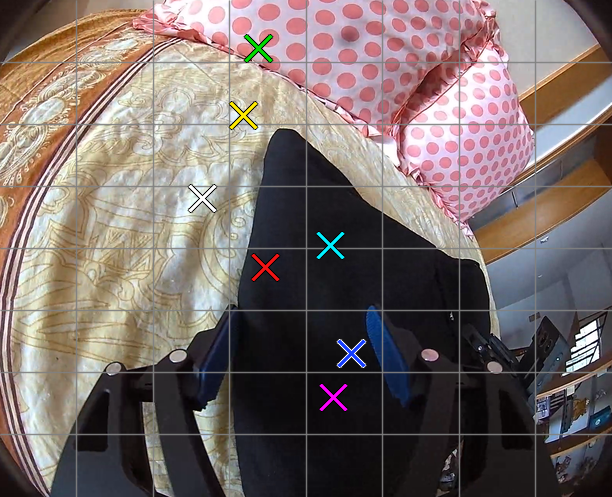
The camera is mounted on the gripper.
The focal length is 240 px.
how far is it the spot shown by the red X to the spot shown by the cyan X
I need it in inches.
1.8

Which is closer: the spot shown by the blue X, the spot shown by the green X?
spot shown by the blue X

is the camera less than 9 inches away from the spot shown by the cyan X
Yep

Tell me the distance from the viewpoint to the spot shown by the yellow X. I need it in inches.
7.7

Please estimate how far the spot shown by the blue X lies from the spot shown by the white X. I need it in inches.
5.3

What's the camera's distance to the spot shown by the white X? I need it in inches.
5.4

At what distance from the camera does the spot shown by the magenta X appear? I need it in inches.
4.8

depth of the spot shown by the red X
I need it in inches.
4.9

